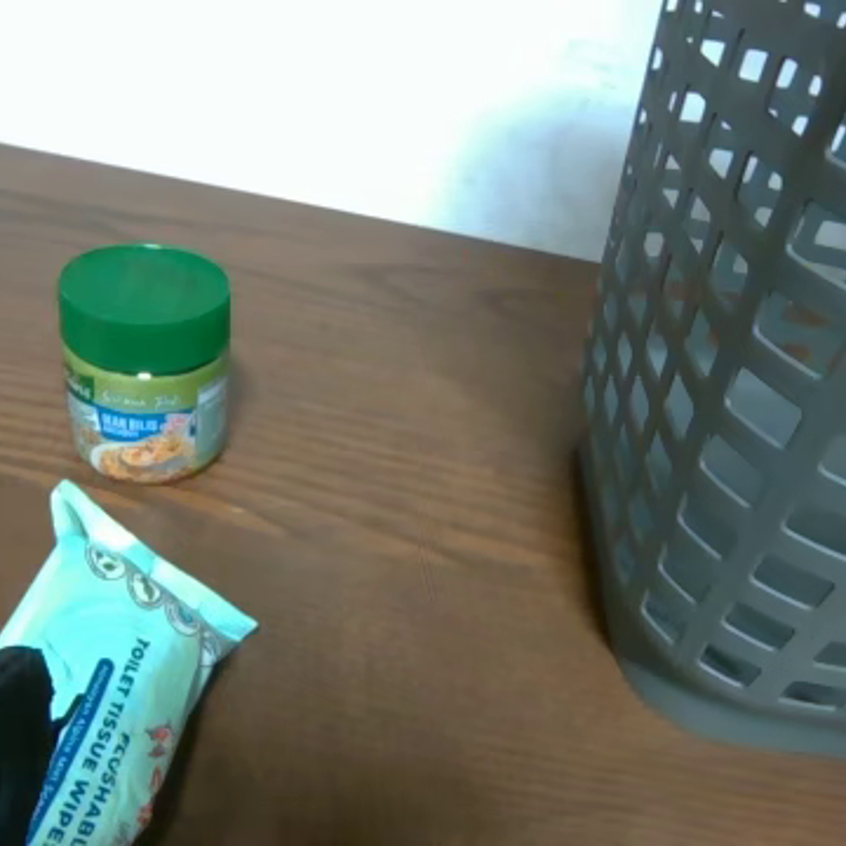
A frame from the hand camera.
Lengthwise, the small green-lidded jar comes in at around ten centimetres.
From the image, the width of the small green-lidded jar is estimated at six centimetres.
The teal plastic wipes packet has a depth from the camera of twenty-two centimetres.
